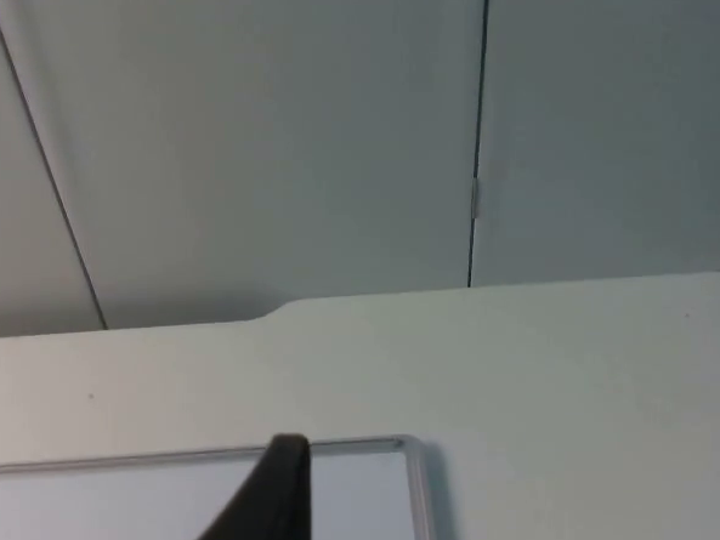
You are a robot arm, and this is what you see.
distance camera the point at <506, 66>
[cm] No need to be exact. 67
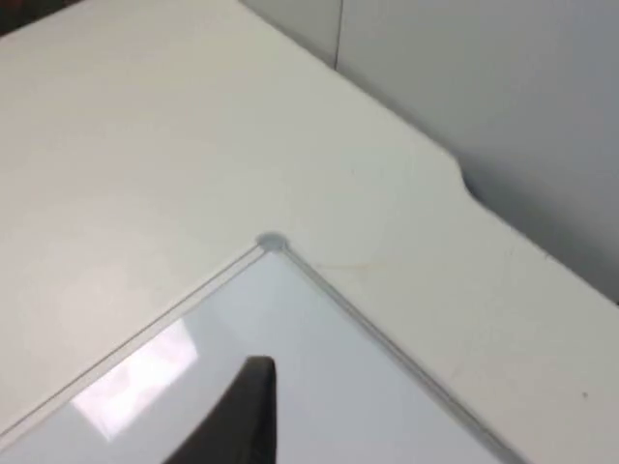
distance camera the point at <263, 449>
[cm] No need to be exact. 9
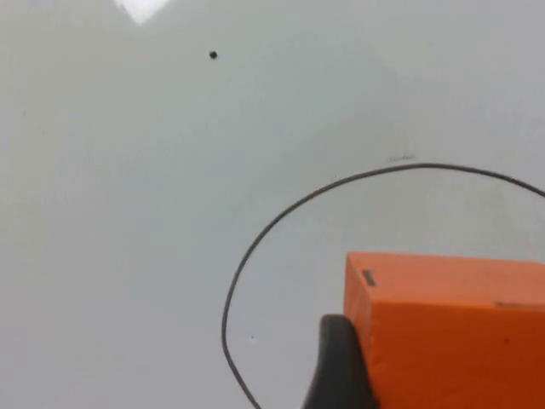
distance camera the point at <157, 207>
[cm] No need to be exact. 21
